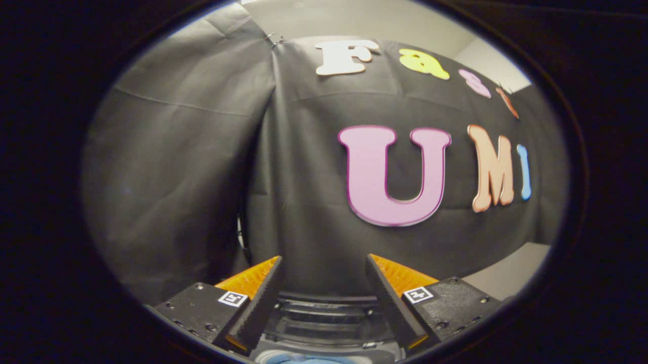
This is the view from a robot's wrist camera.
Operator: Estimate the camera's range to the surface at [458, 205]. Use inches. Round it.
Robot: 14 in
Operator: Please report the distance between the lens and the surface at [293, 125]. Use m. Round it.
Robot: 0.44 m
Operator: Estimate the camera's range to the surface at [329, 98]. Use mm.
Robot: 429 mm
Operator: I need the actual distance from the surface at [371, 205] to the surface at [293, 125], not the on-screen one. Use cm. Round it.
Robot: 34 cm
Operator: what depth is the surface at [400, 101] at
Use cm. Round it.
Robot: 39 cm
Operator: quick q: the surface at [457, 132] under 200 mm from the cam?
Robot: no
